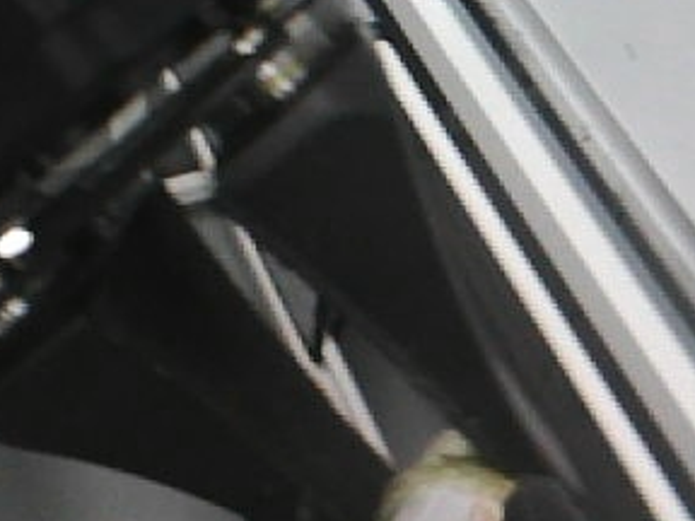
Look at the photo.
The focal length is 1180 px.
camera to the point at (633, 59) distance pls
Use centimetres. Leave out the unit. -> 36.0
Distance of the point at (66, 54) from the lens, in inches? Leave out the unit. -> 4.5
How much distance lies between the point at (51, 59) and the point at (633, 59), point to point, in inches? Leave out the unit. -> 10.8
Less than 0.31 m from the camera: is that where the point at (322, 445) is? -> yes
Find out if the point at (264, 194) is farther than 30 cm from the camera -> no
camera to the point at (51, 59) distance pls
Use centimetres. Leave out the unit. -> 11.5
